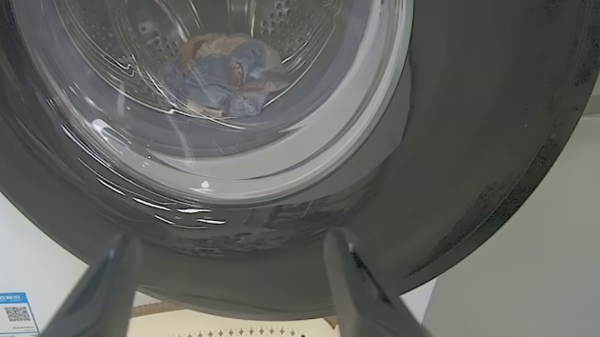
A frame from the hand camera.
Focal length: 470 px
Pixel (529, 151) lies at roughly 27 centimetres from the camera.
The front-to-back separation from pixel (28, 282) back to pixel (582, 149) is 66 centimetres.
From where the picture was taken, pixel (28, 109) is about 36 centimetres away.
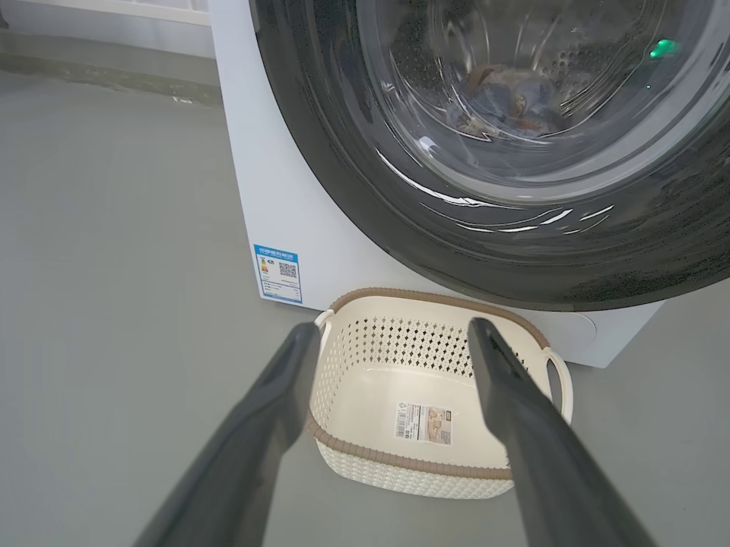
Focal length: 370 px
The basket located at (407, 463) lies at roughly 32 centimetres from the camera.
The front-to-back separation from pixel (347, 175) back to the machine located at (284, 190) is 7 centimetres.
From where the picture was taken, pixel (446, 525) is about 41 centimetres away.
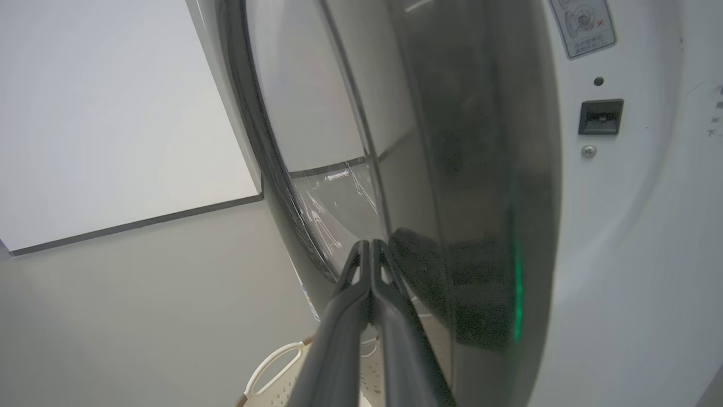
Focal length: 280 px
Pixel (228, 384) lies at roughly 56 centimetres from the camera.
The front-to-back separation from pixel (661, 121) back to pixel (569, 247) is 6 centimetres.
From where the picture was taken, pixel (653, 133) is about 14 centimetres away.
